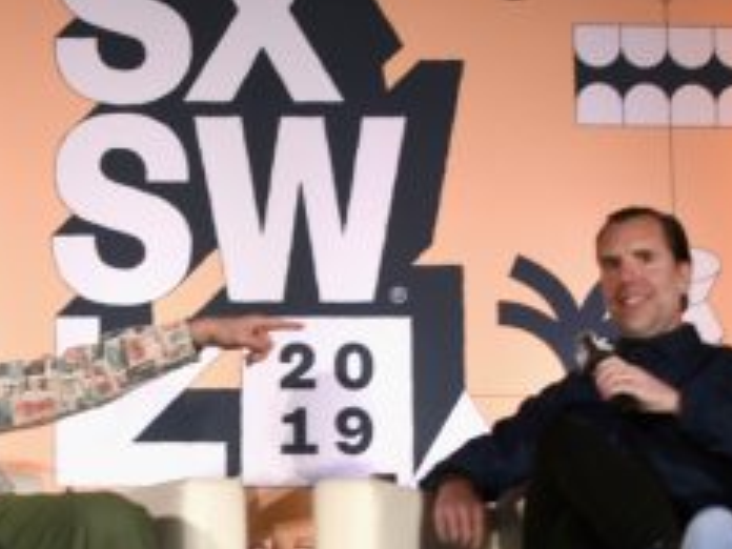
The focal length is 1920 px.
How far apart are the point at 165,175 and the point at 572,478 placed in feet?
7.23

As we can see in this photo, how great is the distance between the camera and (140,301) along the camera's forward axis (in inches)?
191

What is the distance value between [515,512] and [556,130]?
1.67m

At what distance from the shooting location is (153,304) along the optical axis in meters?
4.87

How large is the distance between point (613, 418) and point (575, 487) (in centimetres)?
45

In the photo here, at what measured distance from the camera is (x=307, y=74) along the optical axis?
5000mm

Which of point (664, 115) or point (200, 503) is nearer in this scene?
point (200, 503)

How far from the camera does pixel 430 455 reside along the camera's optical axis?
192 inches

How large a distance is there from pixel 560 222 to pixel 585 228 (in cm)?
7

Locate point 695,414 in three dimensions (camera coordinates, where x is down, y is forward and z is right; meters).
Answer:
(0.23, 3.14, 0.53)

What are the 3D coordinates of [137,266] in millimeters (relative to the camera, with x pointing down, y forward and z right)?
(-20, 4877, -582)

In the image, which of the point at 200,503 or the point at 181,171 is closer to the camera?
the point at 200,503

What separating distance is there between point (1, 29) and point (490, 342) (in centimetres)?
150

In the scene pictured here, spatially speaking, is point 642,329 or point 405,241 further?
point 405,241

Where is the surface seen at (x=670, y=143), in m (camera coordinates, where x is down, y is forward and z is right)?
(-0.34, 5.04, 0.79)

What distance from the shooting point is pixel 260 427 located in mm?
4839

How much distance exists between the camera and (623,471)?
9.46 ft

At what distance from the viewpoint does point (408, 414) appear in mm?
4876

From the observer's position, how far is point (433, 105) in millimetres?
5033

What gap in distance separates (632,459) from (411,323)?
201cm

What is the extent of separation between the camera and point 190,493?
3.27 metres
